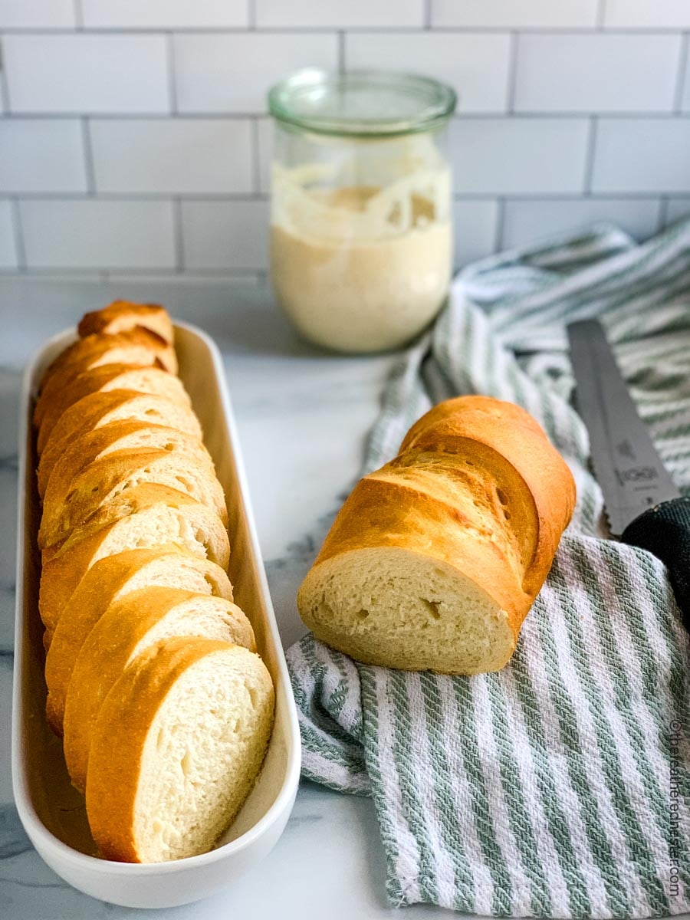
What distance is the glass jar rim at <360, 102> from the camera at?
92.6 centimeters
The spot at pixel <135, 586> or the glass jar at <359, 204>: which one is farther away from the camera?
The glass jar at <359, 204>
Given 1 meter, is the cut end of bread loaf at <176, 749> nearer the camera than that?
Yes
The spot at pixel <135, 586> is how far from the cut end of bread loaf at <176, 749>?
6.9 centimeters
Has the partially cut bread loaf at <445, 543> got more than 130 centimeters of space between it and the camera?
No
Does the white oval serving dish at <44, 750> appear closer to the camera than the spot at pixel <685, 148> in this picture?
Yes
